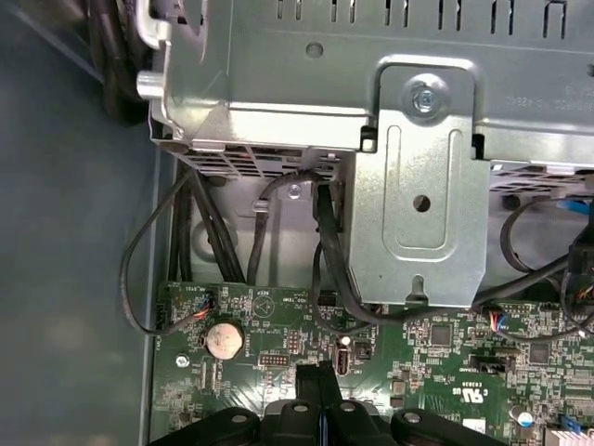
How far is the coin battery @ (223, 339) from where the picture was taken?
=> 20.3 cm
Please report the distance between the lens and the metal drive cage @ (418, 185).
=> 12.8 cm
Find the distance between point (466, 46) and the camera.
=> 12.9 cm
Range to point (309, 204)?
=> 22.3 cm
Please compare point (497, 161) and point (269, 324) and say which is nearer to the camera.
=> point (497, 161)
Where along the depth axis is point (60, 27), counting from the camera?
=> 11.2 cm
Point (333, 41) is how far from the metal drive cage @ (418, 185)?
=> 5.8 cm
